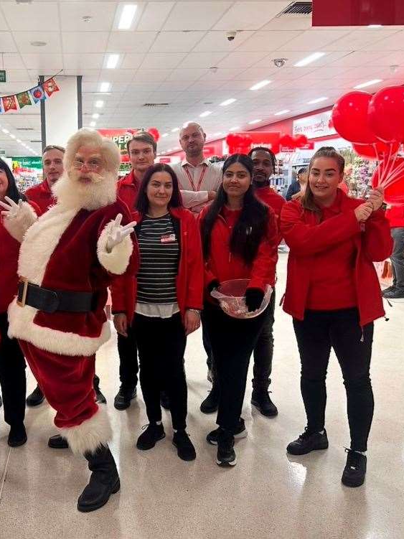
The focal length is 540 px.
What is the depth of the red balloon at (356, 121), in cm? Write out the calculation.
Opposite edges: (353, 91), (353, 143)
Physical size ≈ 24.6 cm
Size in the image = 143 − 91 = 52 px
Depth = focal length × physical size ÷ size in the image = 540 × 24.6 ÷ 52 = 255.5 cm
